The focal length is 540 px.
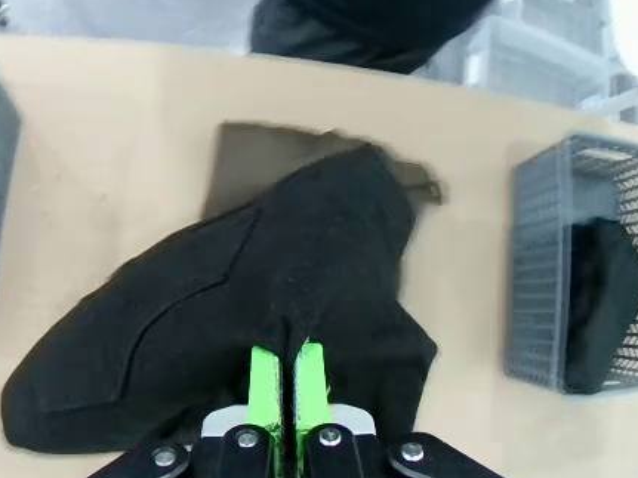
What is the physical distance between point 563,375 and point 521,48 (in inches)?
54.98

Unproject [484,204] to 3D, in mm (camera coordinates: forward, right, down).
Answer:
(665, 213, -42)

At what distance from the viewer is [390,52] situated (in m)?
0.770

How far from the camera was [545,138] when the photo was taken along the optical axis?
697 mm

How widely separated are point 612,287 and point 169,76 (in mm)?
565

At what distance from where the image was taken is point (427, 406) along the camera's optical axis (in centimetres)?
62.4

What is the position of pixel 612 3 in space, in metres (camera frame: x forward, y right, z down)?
(0.785, 0.529, -0.404)

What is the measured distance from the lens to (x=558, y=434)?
0.665 m

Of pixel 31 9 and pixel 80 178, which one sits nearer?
pixel 80 178

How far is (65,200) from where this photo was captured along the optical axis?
55.4 centimetres

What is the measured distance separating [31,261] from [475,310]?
0.533m

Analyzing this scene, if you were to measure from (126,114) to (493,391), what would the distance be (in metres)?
0.565

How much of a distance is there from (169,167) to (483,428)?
503mm

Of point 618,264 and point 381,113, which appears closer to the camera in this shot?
point 618,264

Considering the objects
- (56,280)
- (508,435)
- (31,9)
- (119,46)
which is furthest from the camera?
(31,9)

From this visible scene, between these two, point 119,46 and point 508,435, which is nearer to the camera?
point 119,46

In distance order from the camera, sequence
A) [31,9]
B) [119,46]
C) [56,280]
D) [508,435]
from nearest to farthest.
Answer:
[56,280] < [119,46] < [508,435] < [31,9]

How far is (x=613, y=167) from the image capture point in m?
0.665

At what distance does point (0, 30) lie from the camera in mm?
1362

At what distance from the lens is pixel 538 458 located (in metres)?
0.655

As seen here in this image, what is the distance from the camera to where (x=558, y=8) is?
1776mm

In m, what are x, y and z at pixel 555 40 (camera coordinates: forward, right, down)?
(1.549, 0.785, -0.632)

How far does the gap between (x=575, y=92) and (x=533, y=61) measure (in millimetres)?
207
